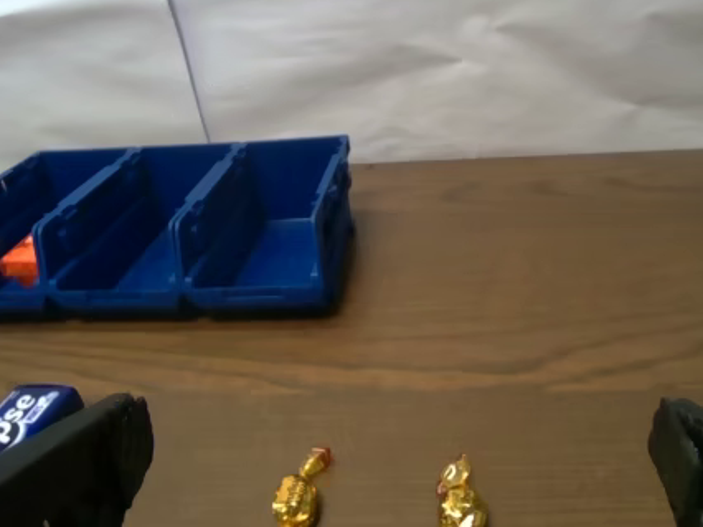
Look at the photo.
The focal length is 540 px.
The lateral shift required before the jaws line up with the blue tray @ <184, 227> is six inches to the left.
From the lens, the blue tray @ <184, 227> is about fourteen inches away.
